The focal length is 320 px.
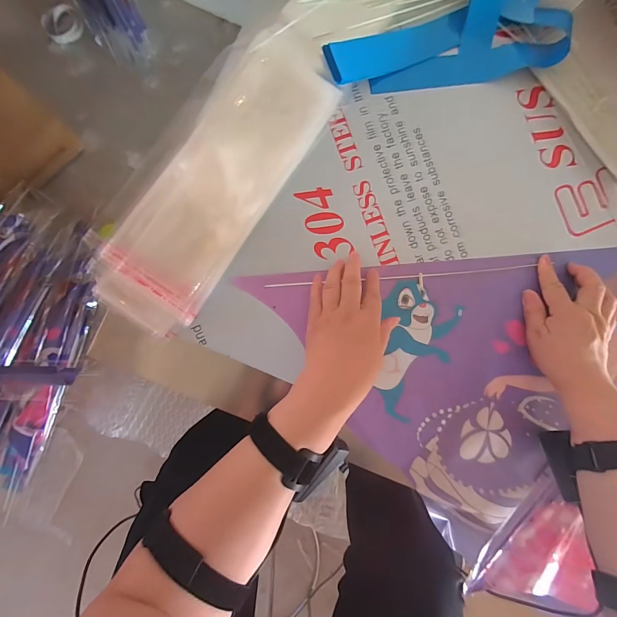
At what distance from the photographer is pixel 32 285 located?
0.719m

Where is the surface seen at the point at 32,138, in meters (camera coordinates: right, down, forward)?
(-0.608, -0.375, 0.701)

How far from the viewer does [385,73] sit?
15.54 inches

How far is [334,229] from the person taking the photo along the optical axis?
38.6 cm

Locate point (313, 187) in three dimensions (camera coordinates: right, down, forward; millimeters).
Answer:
(6, -145, 385)

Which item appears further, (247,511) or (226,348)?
(226,348)

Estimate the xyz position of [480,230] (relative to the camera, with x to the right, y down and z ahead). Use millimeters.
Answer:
(214, -97, 401)

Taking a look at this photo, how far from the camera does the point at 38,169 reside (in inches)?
29.22

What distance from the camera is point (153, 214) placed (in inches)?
14.11

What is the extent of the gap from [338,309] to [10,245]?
0.785m

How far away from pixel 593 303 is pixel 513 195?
6.15 inches

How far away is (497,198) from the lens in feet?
1.328

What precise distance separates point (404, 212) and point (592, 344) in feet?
0.812

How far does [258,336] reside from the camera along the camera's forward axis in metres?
0.376

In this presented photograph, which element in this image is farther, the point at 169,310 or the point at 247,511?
the point at 169,310

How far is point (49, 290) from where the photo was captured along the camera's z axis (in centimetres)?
73.4

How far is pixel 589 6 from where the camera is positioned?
1.347 ft

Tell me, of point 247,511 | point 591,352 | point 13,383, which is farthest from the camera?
point 13,383

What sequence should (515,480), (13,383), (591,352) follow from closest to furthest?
(591,352), (515,480), (13,383)

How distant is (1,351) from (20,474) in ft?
0.944

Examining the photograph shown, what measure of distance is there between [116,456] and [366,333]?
759 millimetres

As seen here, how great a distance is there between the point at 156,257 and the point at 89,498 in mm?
745

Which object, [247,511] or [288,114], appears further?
[288,114]
